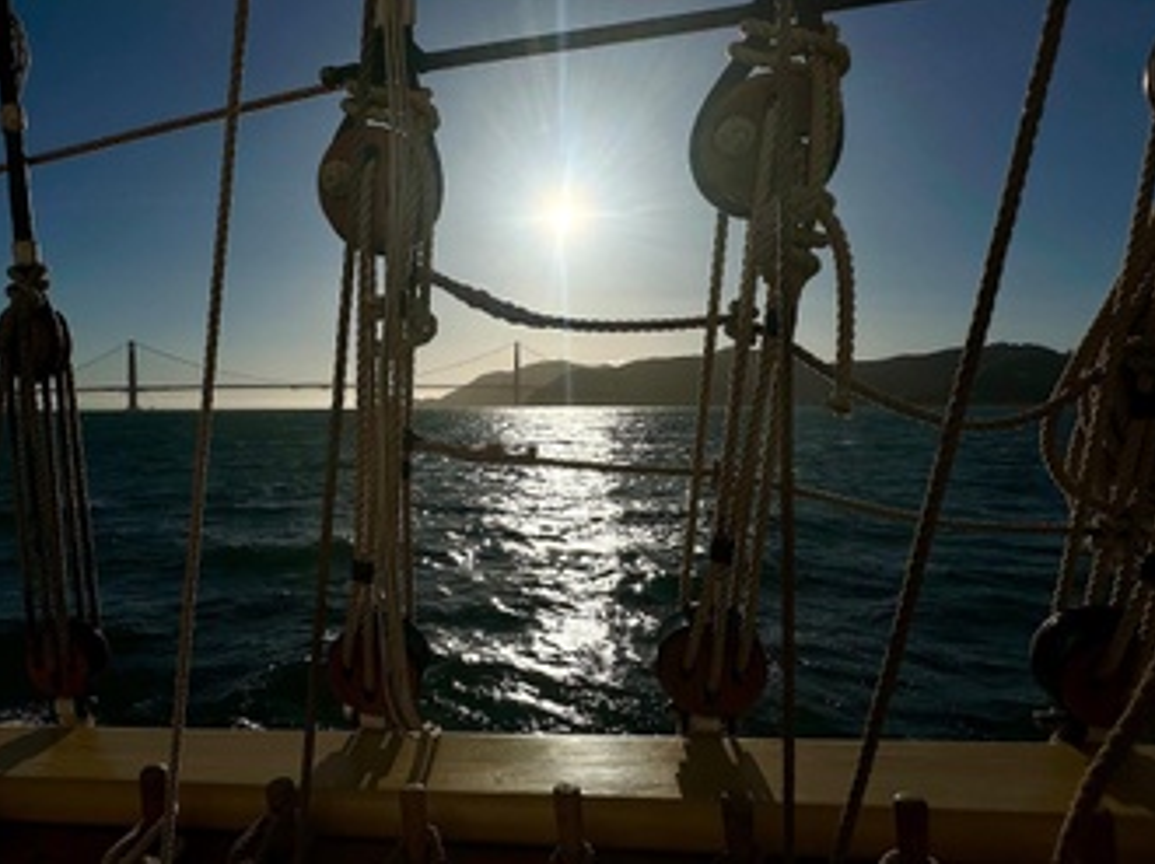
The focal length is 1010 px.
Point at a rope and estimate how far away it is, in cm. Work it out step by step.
Location: (323, 533)
Opposite edges: (302, 806), (344, 253)
Size in pixels = √((344 - 302)² + (806 - 253)²) = 555 px
Actual size ≈ 105.0 cm
Depth = focal length · actual size / size in pixels = 1010 · 105.0 / 555 = 191.1 cm
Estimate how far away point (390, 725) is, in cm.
224.0
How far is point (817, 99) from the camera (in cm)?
177.0
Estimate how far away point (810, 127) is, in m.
1.78
